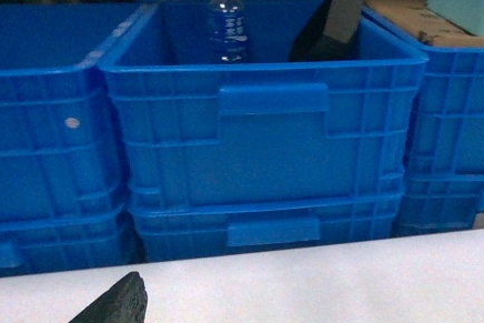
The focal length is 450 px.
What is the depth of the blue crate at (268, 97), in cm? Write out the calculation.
Actual span ≈ 29.4 cm
Endpoints: (118, 108), (418, 87)
Apparent span = sqrt((418 - 118)^2 + (108 - 87)^2) = 301 px
Distance = focal length * actual span / apparent span = 450 * 29.4 / 301 = 44.0 cm
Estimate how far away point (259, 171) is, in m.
0.476
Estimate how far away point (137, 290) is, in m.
0.097
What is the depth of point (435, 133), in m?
0.531
